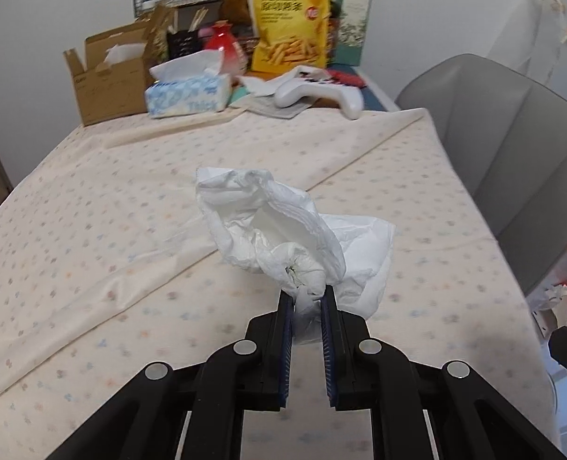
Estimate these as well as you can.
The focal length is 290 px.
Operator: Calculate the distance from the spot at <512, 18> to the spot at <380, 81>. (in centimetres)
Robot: Best guess: 63.9 cm.
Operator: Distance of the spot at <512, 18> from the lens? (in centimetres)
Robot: Depth: 58.3 cm.
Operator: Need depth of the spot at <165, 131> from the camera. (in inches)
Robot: 16.0 in or so.
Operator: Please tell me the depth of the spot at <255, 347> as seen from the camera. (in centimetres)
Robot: Roughly 7.6 cm.
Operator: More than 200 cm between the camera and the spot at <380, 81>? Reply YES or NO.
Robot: NO.
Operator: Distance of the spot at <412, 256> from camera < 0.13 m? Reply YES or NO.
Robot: NO.
